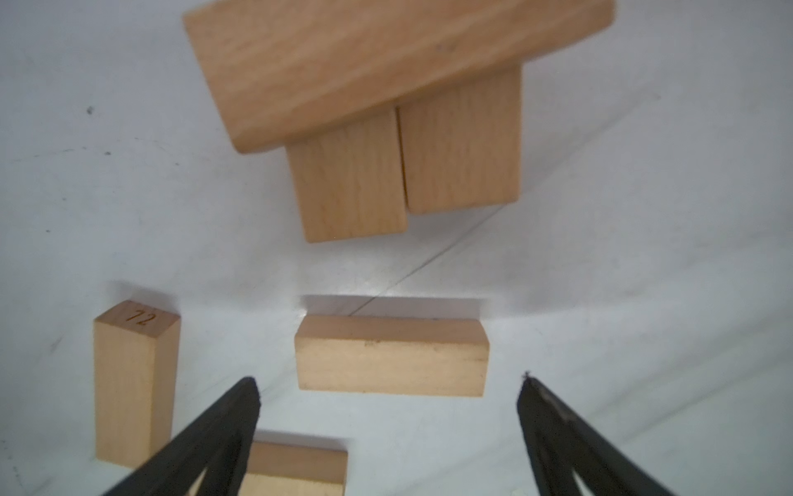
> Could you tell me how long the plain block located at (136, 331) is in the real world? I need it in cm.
7.7
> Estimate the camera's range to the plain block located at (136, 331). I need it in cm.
10.9
